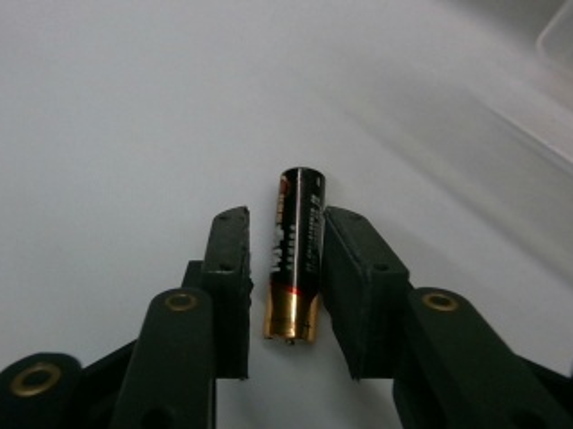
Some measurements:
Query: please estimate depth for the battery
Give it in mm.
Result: 107mm
